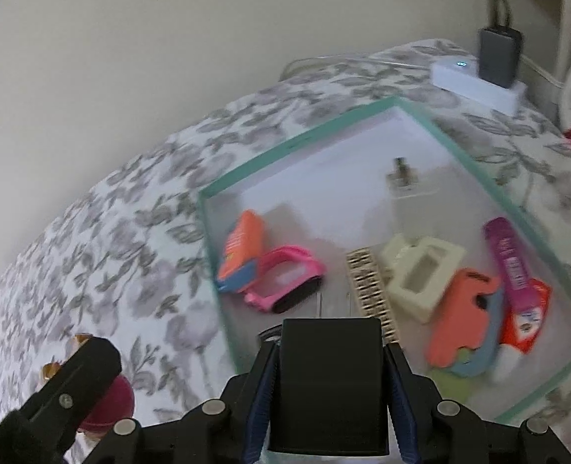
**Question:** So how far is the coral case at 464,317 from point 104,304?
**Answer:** Around 387 millimetres

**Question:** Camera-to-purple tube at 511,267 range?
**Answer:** Around 164 millimetres

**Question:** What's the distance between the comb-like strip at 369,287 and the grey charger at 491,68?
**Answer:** Around 282 millimetres

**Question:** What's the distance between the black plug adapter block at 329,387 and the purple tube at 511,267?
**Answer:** Around 157 millimetres

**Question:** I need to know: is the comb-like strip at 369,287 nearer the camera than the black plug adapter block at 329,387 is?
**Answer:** No

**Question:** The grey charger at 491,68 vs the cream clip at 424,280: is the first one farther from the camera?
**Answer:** Yes

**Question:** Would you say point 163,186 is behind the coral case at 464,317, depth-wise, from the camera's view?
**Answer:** Yes

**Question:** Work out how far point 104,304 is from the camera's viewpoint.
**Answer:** Around 335 millimetres

